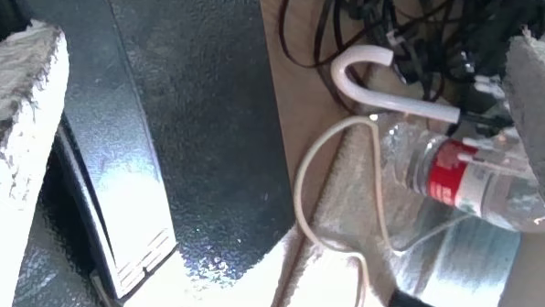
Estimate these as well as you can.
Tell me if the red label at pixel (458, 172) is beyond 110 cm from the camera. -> No.
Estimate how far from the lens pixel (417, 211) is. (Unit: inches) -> 29.0
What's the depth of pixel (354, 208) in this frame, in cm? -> 61.1
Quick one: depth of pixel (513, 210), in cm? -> 55.5
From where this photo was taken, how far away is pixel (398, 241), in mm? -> 732
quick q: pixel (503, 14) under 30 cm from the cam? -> No.
